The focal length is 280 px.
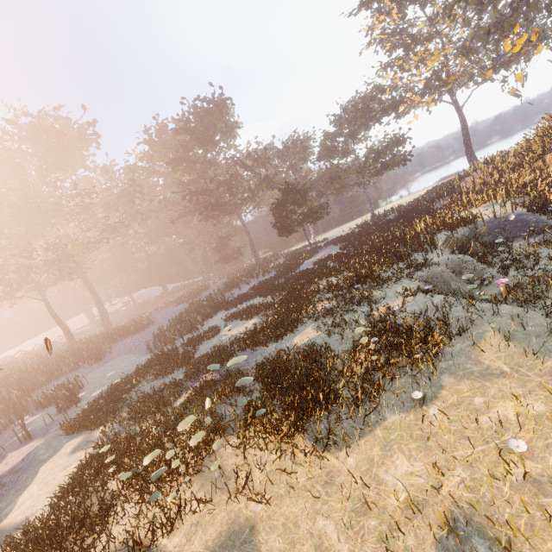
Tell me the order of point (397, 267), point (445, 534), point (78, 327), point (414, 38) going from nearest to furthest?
point (445, 534) < point (397, 267) < point (414, 38) < point (78, 327)

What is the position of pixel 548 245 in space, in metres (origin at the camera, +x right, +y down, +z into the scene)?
(11.84, -1.33, 12.01)

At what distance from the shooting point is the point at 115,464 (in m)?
7.75

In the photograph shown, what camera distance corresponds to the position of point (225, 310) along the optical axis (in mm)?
24266

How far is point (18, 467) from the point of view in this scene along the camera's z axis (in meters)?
11.4

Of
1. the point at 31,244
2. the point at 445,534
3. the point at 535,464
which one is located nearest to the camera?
the point at 445,534

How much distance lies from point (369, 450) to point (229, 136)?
45.6 m

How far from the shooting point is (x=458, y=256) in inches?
498

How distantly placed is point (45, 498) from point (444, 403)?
38.0ft

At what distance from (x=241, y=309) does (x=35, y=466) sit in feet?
45.1

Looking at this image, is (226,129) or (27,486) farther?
(226,129)

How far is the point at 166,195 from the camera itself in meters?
65.2

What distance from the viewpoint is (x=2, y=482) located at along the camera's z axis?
10711 mm

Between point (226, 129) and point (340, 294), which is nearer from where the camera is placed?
point (340, 294)

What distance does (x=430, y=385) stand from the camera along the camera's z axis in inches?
241

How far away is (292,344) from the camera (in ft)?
35.2

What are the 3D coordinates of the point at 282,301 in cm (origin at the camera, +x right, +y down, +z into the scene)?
(41, 162, 1762)

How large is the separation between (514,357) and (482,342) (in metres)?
0.84

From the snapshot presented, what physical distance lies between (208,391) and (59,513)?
4678 mm

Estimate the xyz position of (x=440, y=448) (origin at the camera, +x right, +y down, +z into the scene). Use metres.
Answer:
(2.87, 3.01, 4.82)

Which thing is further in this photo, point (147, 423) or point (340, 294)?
point (340, 294)

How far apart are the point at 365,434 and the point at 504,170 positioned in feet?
87.1

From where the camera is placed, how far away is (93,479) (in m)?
8.06
